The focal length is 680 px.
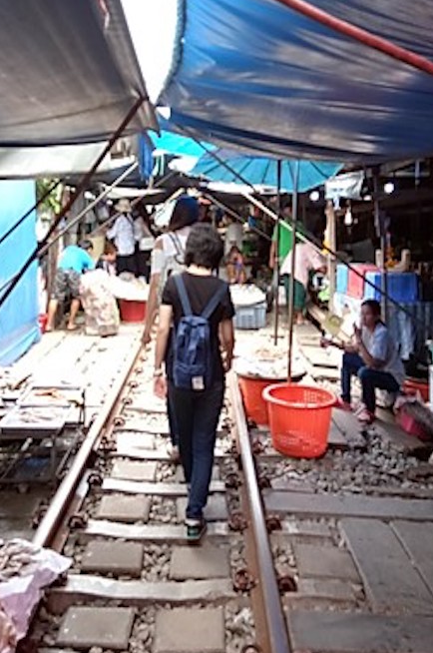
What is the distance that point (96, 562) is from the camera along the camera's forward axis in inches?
175

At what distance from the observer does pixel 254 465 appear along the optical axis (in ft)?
19.3

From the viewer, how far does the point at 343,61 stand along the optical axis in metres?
3.49

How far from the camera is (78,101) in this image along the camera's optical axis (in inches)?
165

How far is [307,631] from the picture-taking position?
12.1ft

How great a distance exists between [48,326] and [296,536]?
10860 millimetres

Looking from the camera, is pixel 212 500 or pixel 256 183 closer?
pixel 212 500

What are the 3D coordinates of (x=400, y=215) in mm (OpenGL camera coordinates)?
(3162, 1923, -11647)

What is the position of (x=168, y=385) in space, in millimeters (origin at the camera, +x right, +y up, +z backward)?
(-360, -434, -5046)

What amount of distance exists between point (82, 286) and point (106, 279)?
51cm

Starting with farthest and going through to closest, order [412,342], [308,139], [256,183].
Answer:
[256,183]
[412,342]
[308,139]

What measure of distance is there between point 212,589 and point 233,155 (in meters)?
6.75

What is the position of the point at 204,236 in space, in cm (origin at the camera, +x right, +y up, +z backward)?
(-9, 64, -474)

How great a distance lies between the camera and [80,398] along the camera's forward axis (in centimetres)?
703

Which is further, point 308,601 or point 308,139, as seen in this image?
point 308,139

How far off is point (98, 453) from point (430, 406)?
3581 millimetres

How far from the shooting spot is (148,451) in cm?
663

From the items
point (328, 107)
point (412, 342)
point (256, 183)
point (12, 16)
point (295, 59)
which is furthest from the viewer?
point (256, 183)

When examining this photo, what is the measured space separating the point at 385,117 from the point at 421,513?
2.94 meters

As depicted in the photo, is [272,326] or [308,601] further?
[272,326]

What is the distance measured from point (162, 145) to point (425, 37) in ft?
26.2

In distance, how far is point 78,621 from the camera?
380cm

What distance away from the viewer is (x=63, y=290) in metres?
14.9
